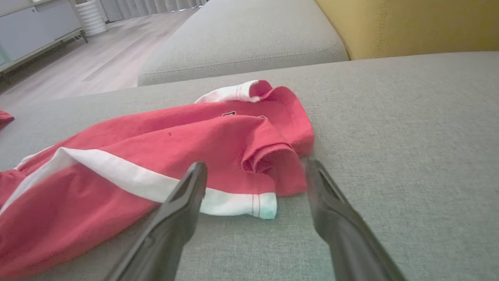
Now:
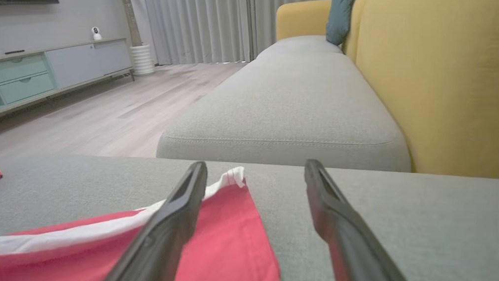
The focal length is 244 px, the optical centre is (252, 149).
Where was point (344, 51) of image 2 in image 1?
out of view
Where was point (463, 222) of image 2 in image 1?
[360, 74]
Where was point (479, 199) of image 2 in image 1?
[376, 63]
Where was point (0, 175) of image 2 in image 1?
[12, 117]
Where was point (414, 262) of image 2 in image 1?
[323, 94]
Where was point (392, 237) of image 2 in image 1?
[313, 87]
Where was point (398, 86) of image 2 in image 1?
[339, 2]
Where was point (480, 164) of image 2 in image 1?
[394, 51]
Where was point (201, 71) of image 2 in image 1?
[157, 22]
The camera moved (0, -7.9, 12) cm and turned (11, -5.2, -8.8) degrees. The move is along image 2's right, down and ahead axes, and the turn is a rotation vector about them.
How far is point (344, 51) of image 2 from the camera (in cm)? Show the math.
Match in image 1: out of view, so can't triangulate
Estimated depth ≈ 160.1 cm
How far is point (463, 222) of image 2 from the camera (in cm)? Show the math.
Match in image 1: (360, 74)
Lens distortion: too large to triangulate
Estimated depth ≈ 21.3 cm
